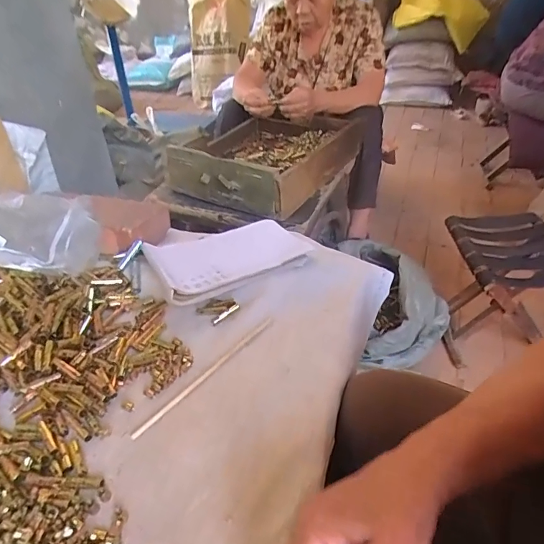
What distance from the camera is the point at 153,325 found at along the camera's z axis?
0.538 metres

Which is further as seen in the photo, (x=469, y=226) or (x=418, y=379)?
(x=469, y=226)

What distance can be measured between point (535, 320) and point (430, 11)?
196.0 centimetres

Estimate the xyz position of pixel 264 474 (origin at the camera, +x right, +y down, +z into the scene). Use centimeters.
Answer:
(-0.6, 17.0, 36.5)

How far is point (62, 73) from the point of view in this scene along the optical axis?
0.770 meters

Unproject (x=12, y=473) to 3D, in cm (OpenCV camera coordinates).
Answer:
(-23.0, 17.8, 38.5)

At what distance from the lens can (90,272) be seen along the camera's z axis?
59.9cm

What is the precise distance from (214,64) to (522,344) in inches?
86.23

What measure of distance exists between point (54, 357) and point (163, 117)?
2508 mm

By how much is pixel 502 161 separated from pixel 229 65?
1.555 metres

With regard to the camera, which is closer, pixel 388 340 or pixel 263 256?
pixel 263 256

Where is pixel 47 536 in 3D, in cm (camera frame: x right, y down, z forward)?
(-17.3, 20.4, 33.5)

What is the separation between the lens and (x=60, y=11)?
0.712m

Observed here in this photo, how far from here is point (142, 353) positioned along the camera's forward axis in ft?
1.614

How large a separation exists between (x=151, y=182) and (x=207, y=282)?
861 mm

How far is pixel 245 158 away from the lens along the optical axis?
3.998 feet

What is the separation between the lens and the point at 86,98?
0.845 meters

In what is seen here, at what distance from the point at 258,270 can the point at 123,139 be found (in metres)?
1.002

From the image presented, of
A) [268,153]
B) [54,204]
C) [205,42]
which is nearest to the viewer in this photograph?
[54,204]

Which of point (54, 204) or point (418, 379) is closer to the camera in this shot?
point (418, 379)

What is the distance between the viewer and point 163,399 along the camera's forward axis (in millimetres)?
448

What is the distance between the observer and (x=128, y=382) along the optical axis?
0.469m

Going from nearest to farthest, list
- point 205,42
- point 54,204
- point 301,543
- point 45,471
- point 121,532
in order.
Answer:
point 301,543 < point 121,532 < point 45,471 < point 54,204 < point 205,42
